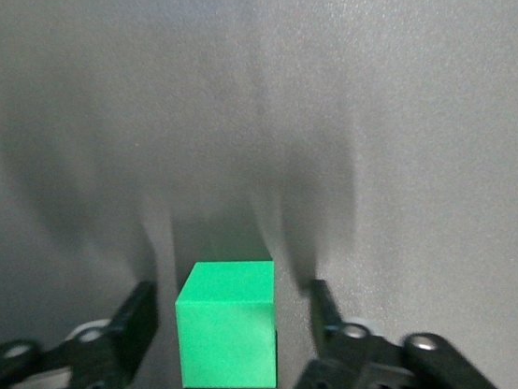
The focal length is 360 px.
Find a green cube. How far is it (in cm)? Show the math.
Position in the image: (228, 324)
Edge pixels: (177, 324), (275, 324)
Size in pixels = 275 − 177 = 98 px
Physical size ≈ 3.4 cm
Distance from the camera = focal length × physical size / size in pixels = 360 × 3.4 / 98 = 12.5 cm
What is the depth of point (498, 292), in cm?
15.7
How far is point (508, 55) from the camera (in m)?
0.140
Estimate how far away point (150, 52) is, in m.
0.146
